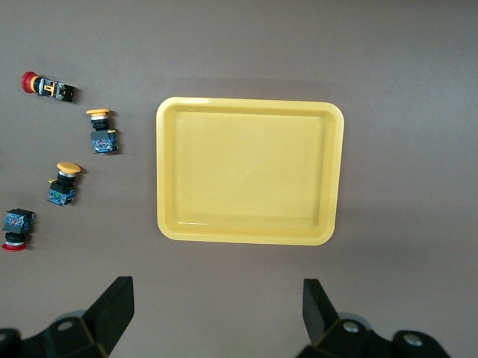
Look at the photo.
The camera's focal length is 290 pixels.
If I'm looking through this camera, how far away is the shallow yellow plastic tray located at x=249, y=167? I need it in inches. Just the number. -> 21.7
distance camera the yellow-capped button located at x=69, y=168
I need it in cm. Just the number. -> 53.5
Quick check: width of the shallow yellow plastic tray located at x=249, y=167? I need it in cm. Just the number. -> 33.1
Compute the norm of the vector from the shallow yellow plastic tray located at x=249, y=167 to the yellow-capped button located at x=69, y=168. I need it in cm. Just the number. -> 33.8
